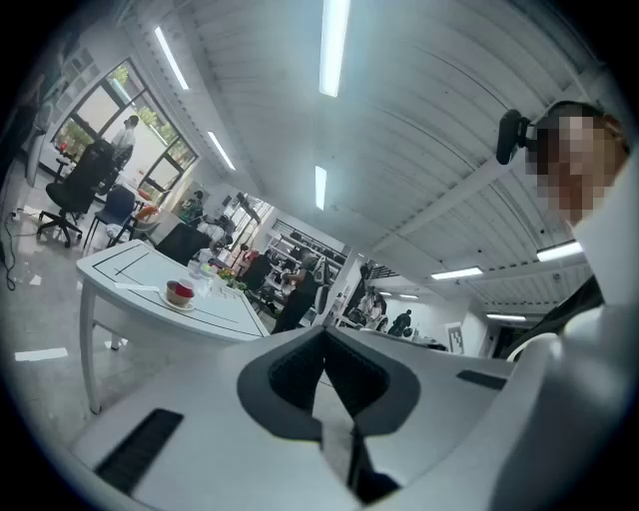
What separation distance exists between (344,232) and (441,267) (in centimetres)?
268.4

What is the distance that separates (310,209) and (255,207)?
203.3 centimetres

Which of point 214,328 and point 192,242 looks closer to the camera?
point 214,328

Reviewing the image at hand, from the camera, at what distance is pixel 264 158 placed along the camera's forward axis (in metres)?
2.856

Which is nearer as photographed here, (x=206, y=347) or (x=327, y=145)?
(x=206, y=347)

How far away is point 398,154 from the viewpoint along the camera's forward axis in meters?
1.549

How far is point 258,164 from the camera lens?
10.364ft

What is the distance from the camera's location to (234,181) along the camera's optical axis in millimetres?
4401

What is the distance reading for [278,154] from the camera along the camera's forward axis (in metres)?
2.564

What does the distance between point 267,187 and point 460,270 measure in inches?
197.66

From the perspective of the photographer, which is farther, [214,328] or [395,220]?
[395,220]

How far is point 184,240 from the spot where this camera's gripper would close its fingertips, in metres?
1.706

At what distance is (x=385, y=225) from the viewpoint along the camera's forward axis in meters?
2.990

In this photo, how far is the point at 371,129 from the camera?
142.3cm

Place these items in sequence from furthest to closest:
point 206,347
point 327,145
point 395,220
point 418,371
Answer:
point 395,220
point 327,145
point 206,347
point 418,371

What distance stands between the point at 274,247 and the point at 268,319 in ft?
6.240

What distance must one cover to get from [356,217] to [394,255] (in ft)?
5.075

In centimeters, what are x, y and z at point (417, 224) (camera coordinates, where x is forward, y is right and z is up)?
(219.8, 157.5, 50.5)

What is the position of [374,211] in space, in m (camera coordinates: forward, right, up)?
(2.785, 1.042, 0.855)

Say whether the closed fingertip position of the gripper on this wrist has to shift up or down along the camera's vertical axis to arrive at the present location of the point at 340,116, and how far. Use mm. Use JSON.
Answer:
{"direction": "up", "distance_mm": 1729}

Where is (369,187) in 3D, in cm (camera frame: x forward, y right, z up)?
(230.8, 80.2, 112.2)

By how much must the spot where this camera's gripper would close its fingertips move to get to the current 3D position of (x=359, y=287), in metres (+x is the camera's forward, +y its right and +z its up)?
(5.129, 1.373, -1.129)

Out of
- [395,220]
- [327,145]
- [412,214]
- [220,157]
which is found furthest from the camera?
[220,157]

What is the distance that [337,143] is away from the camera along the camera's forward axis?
5.997 ft

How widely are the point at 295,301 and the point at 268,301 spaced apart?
1.053m

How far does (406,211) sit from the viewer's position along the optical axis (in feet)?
7.676

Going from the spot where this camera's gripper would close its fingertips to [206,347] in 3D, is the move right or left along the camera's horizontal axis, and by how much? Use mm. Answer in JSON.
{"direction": "left", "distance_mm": 357}
